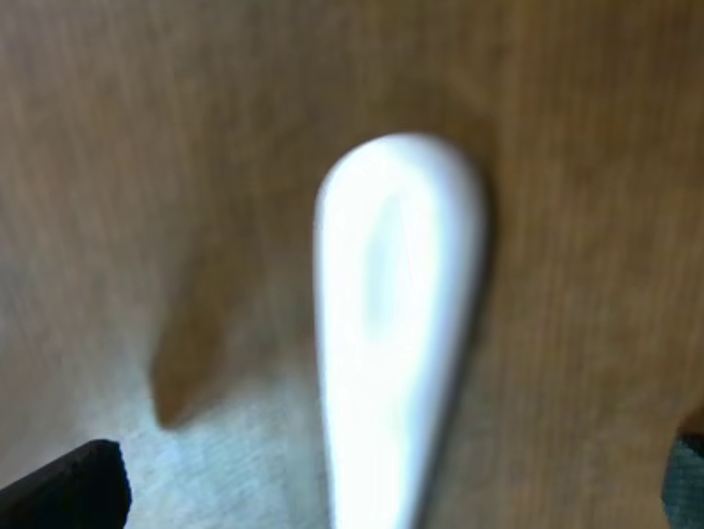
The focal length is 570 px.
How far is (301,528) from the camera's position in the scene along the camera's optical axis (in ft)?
0.363

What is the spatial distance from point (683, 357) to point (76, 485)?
9.3 cm

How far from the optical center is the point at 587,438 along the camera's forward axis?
93 millimetres

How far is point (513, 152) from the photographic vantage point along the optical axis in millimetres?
78

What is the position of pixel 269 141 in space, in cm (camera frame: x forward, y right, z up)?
(8.3, -1.2, 1.8)

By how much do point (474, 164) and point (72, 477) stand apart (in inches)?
2.85

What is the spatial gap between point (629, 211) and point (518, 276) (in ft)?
0.060

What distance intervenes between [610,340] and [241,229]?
0.060m

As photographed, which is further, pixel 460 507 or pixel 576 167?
pixel 460 507

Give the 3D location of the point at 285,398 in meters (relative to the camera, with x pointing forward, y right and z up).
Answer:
(0.100, -0.011, -0.023)

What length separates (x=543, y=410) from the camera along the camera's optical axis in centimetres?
9.2

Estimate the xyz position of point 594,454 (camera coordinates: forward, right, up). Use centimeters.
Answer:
(9.4, 4.1, -3.2)

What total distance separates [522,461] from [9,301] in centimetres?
9.2

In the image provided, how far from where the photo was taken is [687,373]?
8.5 cm

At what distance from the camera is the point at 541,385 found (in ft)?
0.297

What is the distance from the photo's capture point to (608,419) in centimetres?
9.1

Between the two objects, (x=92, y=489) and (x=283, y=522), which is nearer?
(x=92, y=489)

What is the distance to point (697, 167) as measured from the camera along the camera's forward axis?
0.074 metres

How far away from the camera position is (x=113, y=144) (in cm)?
8.8
